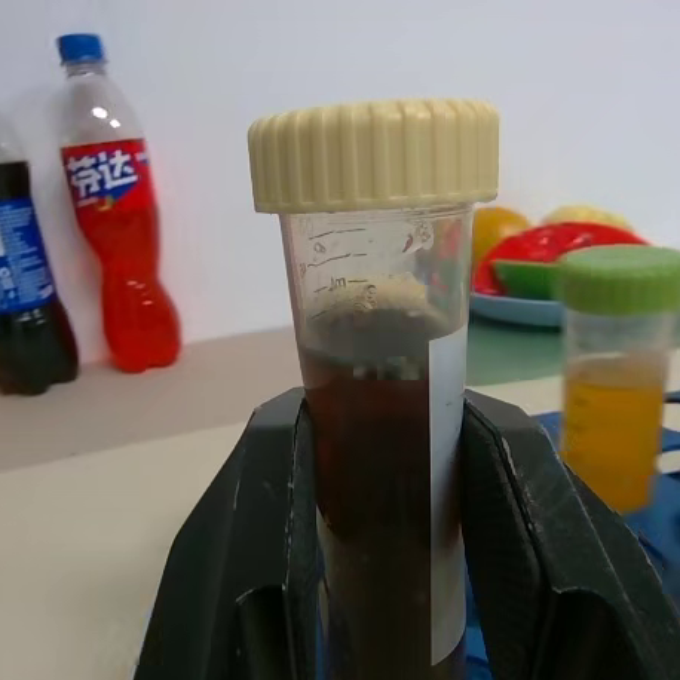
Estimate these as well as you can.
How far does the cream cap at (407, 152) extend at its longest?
Estimated 3.2 cm.
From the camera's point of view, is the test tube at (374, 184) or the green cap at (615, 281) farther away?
That's the green cap.
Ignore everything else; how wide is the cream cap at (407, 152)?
I'd say 1.2 cm.
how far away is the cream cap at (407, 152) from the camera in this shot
Maybe 6.7 cm.
